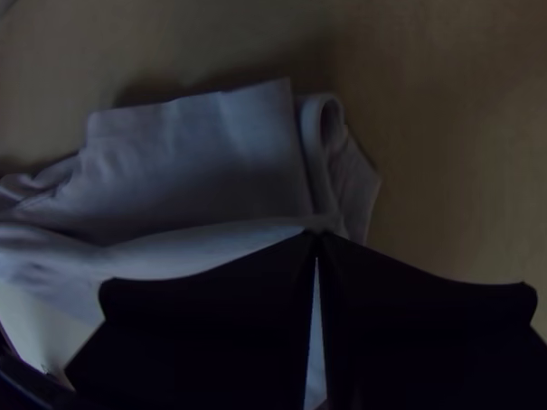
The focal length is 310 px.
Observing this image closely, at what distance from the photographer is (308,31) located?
0.471 feet

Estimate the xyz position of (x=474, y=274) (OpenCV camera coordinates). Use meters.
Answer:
(0.119, 0.048, 0.157)

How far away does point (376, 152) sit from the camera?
0.503 ft

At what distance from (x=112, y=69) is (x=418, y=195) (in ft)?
0.712

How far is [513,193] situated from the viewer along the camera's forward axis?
0.447ft

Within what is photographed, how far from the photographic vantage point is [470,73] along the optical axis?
0.411 feet

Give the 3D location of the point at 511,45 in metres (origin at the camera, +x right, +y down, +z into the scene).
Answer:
(0.125, -0.081, 0.112)

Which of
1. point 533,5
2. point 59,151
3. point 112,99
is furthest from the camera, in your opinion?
point 59,151

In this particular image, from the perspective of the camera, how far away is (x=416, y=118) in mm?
142

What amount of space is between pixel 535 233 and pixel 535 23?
0.414ft

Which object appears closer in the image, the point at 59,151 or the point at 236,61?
the point at 236,61

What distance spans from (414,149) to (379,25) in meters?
0.068

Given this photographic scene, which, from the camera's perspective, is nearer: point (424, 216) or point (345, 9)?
point (345, 9)

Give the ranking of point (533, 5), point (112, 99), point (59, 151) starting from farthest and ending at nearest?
point (59, 151) > point (112, 99) > point (533, 5)

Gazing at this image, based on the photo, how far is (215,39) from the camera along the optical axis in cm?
15.9

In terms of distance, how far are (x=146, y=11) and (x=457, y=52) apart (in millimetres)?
194

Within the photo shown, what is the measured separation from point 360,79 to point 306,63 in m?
0.030

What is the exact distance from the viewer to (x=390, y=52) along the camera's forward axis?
0.135 meters

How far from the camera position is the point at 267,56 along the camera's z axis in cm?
15.4

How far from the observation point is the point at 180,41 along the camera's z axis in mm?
166

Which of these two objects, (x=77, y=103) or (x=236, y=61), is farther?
(x=77, y=103)

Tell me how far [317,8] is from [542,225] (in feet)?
0.606

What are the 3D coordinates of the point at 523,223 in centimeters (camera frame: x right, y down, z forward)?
(14.4, 1.7, 13.9)
